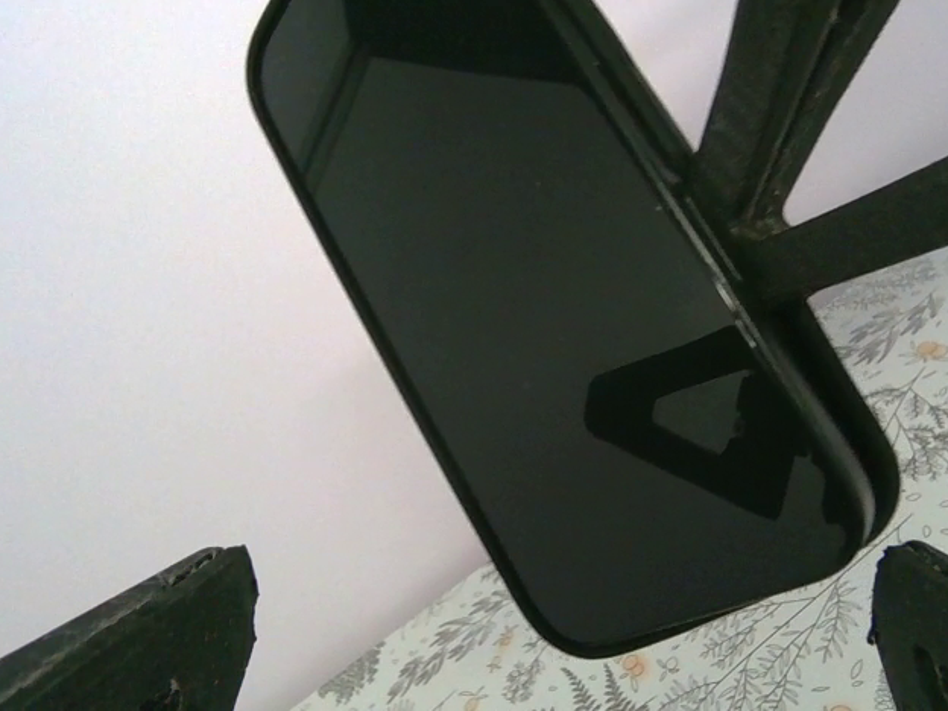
For the jaws to point directly at the black phone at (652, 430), the camera frame direction is up.
Relative to the end effector, the black phone falls on the right.
